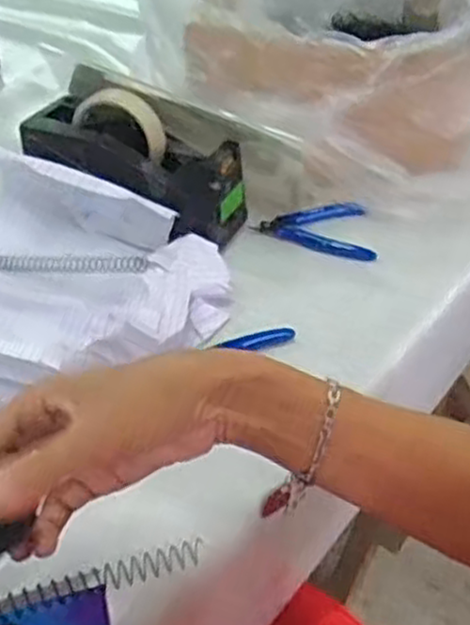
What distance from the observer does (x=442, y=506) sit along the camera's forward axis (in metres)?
0.386

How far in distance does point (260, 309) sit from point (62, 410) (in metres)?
0.283

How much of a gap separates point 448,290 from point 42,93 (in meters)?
0.554

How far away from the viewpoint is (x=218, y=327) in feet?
1.989

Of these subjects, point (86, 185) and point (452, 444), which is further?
point (86, 185)

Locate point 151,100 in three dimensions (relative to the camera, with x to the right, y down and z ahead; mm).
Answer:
(-74, -188, 655)

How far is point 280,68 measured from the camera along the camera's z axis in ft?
2.059

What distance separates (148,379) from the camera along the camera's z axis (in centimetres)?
35.6

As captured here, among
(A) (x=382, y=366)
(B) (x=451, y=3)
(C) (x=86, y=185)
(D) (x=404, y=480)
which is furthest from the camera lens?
(B) (x=451, y=3)

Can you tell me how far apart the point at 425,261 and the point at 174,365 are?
1.229ft

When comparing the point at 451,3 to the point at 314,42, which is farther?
the point at 451,3

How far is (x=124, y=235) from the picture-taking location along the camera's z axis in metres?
0.679

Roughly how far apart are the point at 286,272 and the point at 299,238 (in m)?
0.054

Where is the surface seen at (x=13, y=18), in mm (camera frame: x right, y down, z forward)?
(-316, -420, 1050)

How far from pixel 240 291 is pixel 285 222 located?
4.30 inches

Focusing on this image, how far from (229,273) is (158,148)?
0.428 ft

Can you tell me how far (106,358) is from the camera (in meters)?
0.524

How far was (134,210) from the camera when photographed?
0.655 m

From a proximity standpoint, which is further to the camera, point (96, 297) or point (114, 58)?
point (114, 58)

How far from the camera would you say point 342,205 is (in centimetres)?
71.4

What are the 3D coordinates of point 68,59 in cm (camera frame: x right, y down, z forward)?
(-21.7, -32.9, 95.8)

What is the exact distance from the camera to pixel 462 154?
0.658 m

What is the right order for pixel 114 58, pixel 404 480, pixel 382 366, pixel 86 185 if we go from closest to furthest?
pixel 404 480 < pixel 382 366 < pixel 86 185 < pixel 114 58
